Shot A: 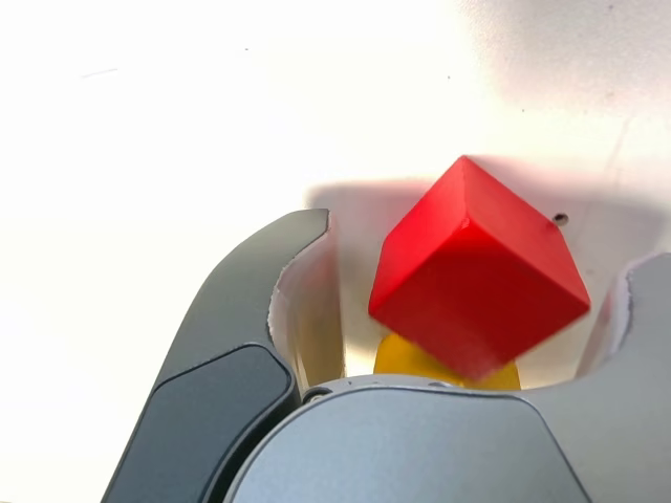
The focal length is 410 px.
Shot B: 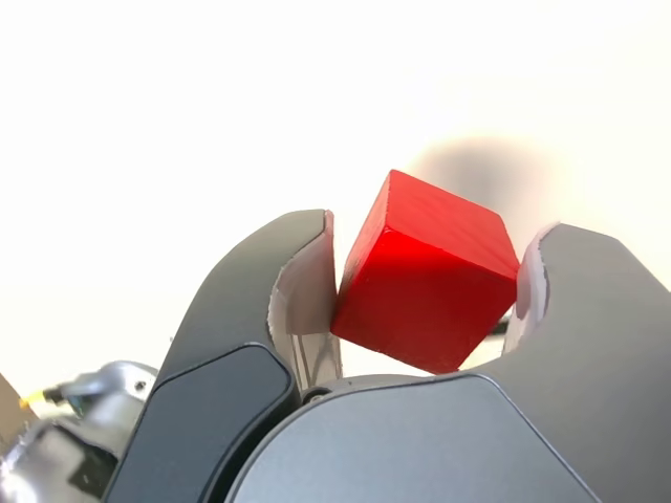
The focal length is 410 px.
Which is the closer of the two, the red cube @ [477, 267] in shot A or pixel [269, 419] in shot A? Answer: Pixel [269, 419] in shot A
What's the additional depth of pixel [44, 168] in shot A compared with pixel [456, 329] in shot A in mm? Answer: Around 46 mm
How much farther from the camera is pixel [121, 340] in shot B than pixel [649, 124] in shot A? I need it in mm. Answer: 290 mm
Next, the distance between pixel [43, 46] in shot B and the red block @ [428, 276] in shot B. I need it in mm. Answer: Around 310 mm
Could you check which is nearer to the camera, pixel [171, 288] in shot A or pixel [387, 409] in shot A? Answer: Pixel [387, 409] in shot A
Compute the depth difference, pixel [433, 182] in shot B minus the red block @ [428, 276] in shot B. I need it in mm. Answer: Around 169 mm
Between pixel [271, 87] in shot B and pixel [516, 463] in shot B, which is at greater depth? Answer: Pixel [271, 87] in shot B
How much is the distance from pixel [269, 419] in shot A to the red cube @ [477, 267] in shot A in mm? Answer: Around 60 mm
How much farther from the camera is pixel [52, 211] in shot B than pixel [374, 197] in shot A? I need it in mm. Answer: 202 mm
